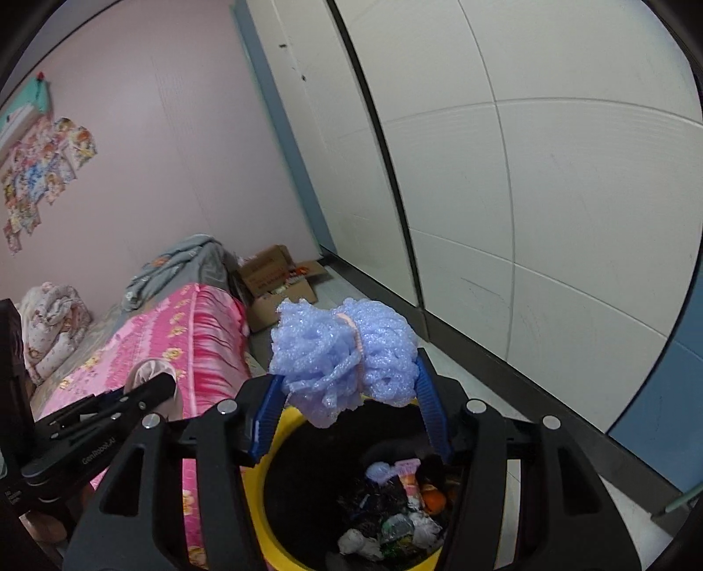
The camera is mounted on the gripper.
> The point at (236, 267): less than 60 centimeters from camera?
no
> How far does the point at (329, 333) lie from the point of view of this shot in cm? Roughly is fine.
10 centimeters
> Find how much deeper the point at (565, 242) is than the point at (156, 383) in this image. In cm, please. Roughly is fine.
19 centimeters
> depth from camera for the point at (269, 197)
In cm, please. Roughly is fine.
165 centimeters
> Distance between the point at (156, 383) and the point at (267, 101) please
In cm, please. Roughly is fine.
170 centimeters
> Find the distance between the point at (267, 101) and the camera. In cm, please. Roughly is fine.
130 centimeters
